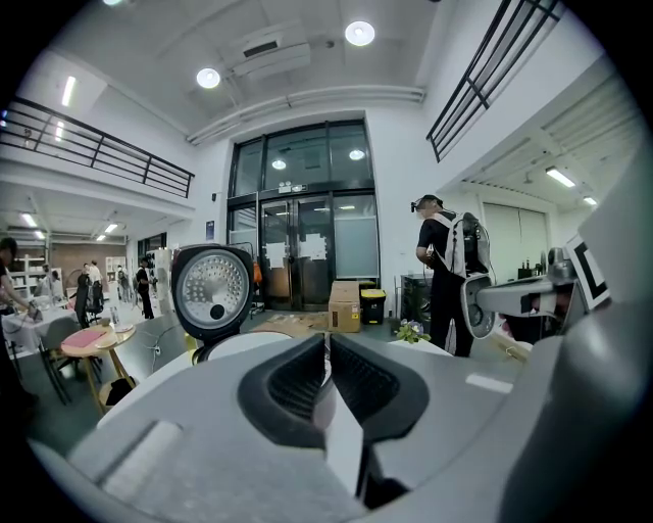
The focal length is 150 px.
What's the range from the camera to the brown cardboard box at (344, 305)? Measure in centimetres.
The depth is 222.5 centimetres.
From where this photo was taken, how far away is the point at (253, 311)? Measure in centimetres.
That's 298.6 centimetres.
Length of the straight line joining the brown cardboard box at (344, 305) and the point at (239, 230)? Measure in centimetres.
Best guess: 305.0 centimetres.
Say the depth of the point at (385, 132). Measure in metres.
2.600 metres, roughly.
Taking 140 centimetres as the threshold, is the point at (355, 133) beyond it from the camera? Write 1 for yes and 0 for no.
1
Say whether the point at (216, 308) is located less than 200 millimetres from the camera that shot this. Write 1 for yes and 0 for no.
0
